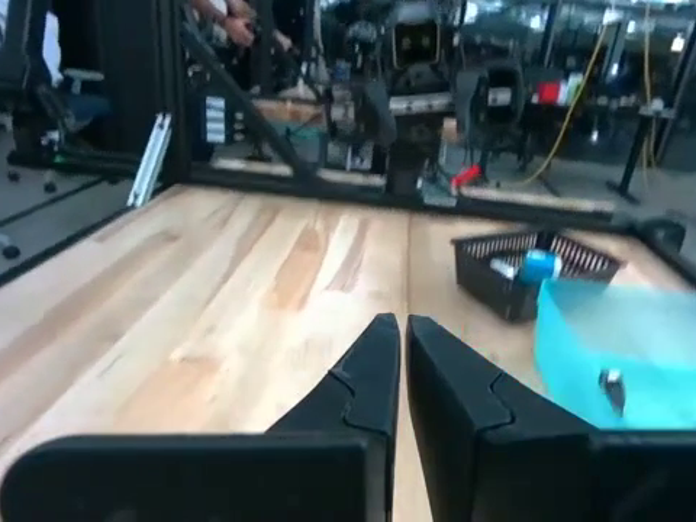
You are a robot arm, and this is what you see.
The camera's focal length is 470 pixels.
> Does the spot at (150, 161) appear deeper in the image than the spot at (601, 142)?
No.
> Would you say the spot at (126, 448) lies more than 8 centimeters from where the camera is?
No.
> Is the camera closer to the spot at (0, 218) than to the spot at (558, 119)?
Yes.
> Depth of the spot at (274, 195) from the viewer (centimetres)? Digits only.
74.8
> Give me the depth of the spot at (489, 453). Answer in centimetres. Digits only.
6.0
